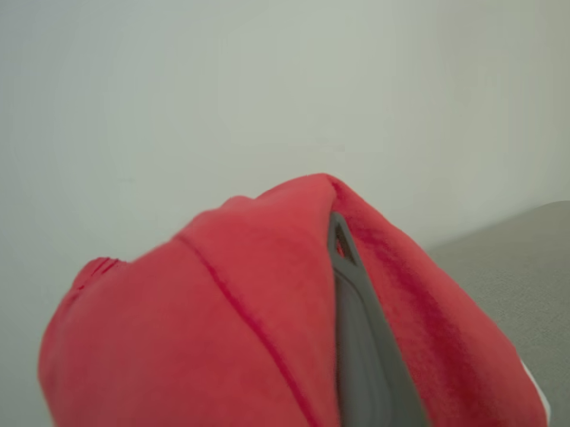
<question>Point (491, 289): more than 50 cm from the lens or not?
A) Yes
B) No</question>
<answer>B)</answer>
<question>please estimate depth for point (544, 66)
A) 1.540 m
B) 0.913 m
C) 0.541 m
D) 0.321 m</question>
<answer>C)</answer>
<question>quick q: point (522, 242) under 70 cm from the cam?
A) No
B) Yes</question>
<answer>B)</answer>
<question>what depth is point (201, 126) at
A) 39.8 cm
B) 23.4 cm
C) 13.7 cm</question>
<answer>A)</answer>
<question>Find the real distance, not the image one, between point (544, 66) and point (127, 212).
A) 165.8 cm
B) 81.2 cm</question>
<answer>B)</answer>
